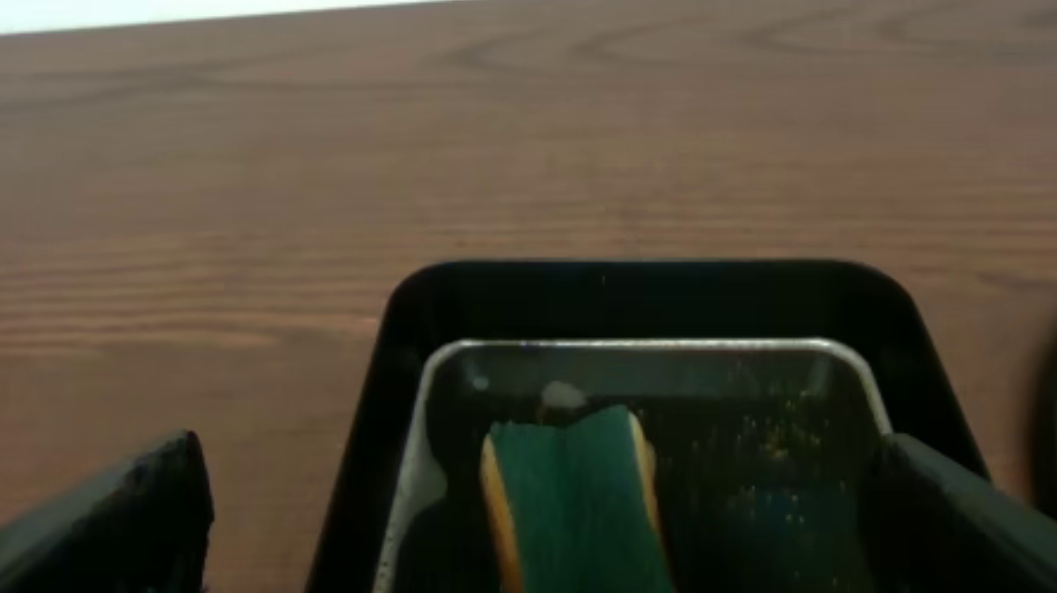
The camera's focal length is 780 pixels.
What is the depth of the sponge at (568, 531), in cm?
22.6
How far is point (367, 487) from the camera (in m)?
0.248
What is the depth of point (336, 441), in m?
0.285
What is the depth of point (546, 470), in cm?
23.6
